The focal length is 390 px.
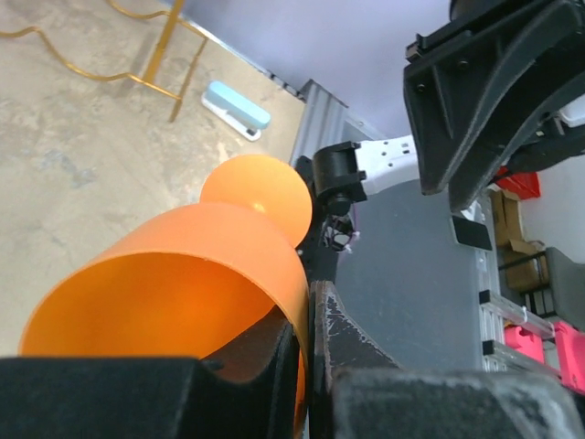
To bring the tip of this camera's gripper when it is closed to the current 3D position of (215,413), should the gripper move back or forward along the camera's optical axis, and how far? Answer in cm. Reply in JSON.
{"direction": "back", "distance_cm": 10.5}

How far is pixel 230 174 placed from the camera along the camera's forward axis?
256mm

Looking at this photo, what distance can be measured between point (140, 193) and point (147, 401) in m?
0.52

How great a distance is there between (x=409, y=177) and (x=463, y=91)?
31.3 centimetres

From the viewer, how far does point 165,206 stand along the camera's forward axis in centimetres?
53.1

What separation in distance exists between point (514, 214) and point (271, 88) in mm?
2470

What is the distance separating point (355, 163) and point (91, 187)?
326mm

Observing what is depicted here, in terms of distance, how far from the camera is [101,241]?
1.547 feet

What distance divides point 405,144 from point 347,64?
0.983 feet

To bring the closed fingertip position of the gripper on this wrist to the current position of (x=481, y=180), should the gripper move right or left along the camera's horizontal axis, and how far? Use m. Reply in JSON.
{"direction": "right", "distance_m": 0.113}

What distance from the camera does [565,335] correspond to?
0.87 metres

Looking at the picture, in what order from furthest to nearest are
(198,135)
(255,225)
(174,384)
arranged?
(198,135)
(255,225)
(174,384)

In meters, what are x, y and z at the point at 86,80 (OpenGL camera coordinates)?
(-0.266, 0.181, -0.541)

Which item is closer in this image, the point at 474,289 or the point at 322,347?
the point at 322,347

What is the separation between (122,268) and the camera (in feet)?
0.46

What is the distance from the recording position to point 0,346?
390 millimetres

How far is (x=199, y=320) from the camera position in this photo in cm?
16.2

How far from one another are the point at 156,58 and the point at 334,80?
35.4cm

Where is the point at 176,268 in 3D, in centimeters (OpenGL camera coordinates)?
(-4.3, -1.9, -15.4)

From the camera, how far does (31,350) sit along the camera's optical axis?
0.364 feet

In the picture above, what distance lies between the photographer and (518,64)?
0.674 feet

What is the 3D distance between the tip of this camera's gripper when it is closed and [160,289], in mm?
58

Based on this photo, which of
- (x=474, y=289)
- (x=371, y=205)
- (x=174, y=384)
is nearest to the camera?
(x=174, y=384)

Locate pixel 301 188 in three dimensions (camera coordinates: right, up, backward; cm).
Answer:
(0.6, 2.0, -25.9)

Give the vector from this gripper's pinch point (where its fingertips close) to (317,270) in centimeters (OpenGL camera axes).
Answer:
(3.2, -5.2, -46.3)

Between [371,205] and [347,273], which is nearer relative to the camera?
[347,273]

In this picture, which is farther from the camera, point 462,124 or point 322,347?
point 462,124
